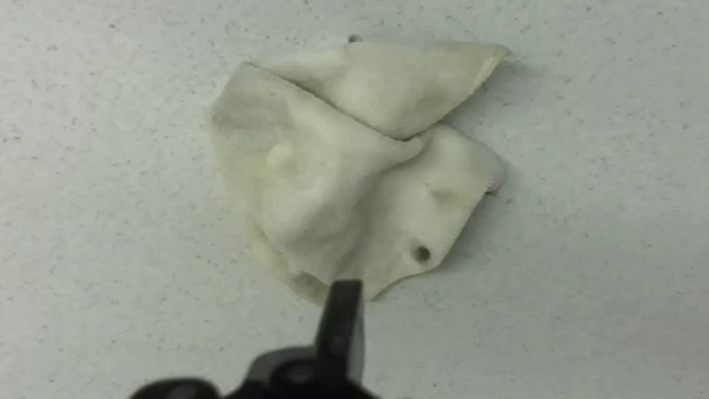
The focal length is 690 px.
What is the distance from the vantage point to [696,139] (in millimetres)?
408

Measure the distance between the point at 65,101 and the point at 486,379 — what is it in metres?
0.312

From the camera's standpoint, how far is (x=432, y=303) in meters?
0.441

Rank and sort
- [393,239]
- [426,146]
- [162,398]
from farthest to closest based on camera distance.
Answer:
[393,239]
[426,146]
[162,398]

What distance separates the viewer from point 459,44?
353 mm

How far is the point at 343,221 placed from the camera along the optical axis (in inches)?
15.87

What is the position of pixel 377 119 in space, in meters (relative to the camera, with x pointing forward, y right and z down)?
(0.360, 0.013, -0.042)

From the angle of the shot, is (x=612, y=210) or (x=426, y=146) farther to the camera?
(x=612, y=210)

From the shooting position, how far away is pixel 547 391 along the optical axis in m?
0.465

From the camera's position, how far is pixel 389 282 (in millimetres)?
432

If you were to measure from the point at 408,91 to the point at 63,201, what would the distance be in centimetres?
21.3

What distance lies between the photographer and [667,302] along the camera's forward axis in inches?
17.49

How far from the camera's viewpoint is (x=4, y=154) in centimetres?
40.5

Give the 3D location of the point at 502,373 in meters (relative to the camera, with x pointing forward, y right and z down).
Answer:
(0.460, 0.101, 0.119)

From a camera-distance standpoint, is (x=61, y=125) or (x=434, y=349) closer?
(x=61, y=125)

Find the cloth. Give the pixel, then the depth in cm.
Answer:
[363, 166], 37.2 cm

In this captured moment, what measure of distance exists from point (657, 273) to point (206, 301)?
0.291m

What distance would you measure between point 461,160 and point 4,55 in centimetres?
25.3
